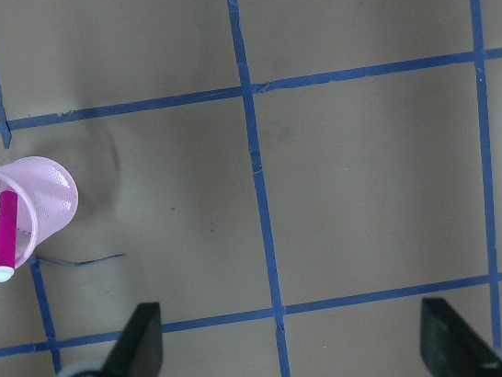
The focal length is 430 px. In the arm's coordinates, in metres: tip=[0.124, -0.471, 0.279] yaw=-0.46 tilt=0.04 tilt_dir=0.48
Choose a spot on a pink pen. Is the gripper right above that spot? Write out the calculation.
Pink pen: pixel (4, 255)
Going straight down, the gripper lands at: (262, 190)
Gap right in the image ≈ -0.211 m
Gap up in the image ≈ -0.031 m
Image right, in the arm's axes = (cos(yaw), sin(yaw)) = (cos(-0.46), sin(-0.46)) = (0.896, -0.444)
Image up, in the arm's axes = (-sin(yaw), cos(yaw)) = (0.444, 0.896)
Move = gap right × image right + gap up × image up = -0.211 × (0.896, -0.444) + (-0.031) × (0.444, 0.896) = (-0.203, 0.066) m
Goal = tip + move = (0.124, -0.471) + (-0.203, 0.066) = (-0.079, -0.405) m
Length of the move = √((-0.203)² + 0.066²) = 0.213 m
Lined up (within 0.02 m)? 0.213 ≥ 0.02, so no
